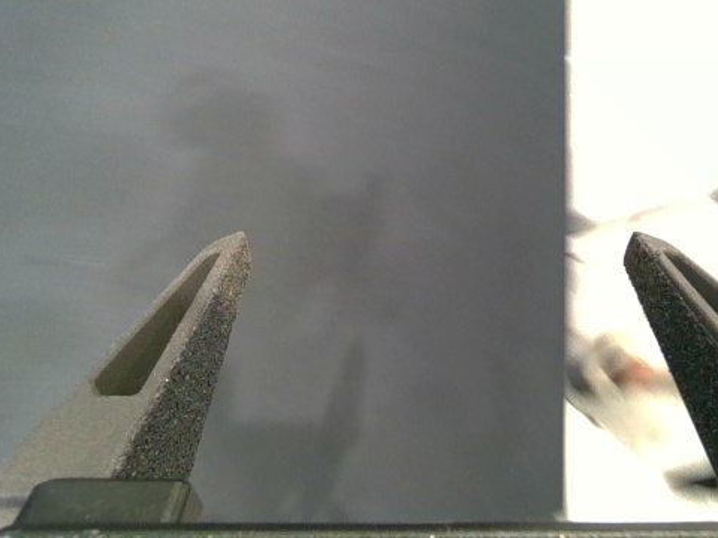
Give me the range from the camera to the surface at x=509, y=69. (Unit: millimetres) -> About 388 mm.
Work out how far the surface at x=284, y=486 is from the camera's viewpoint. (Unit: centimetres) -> Roughly 29.3 cm.
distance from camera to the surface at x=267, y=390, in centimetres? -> 29.7 cm.
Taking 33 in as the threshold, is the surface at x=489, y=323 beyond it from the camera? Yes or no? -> no
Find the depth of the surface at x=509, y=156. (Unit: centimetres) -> It's 37.9 cm away.
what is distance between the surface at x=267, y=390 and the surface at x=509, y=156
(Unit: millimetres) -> About 253 mm, straight-line.
